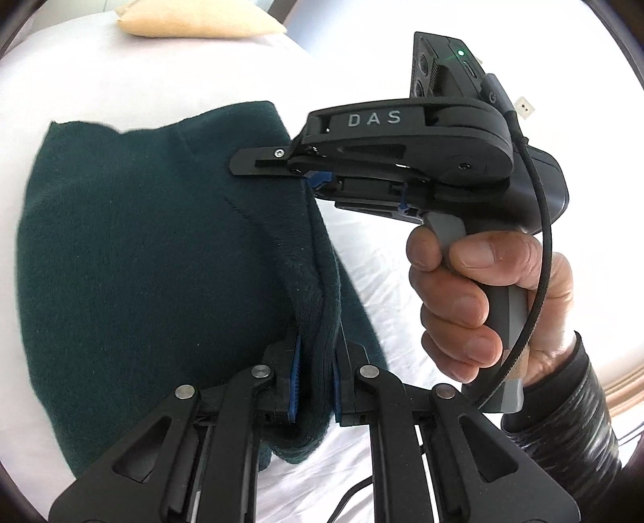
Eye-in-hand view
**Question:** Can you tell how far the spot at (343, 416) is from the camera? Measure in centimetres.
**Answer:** About 6.4 centimetres.

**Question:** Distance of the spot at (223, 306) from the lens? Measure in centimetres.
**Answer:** About 11.4 centimetres.

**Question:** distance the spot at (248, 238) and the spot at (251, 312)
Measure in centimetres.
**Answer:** About 3.7 centimetres.

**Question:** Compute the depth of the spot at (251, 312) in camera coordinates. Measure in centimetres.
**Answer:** About 11.6 centimetres.

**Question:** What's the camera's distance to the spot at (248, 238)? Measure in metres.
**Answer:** About 0.124 metres.

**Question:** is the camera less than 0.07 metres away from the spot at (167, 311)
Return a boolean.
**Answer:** False

